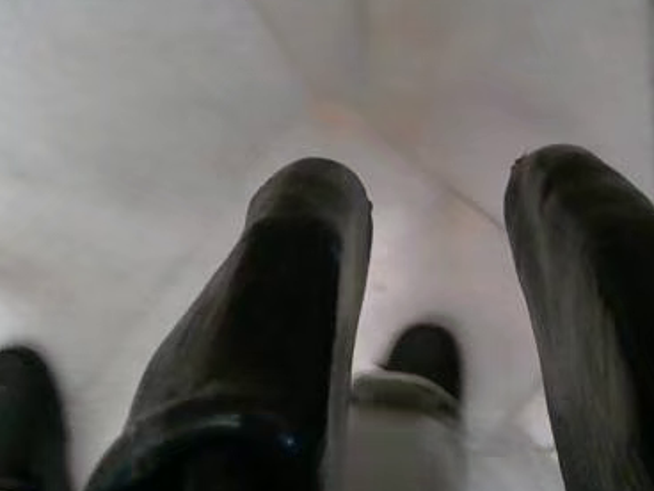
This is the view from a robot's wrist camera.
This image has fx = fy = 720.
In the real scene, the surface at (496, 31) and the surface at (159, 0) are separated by 305 millimeters, point to point.
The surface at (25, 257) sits 687 millimeters from the camera.
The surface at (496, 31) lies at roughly 637 millimeters from the camera.
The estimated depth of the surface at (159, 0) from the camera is 671 millimeters.
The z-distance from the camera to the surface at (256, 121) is 660 millimeters.
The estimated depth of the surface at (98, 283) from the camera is 679 millimeters.
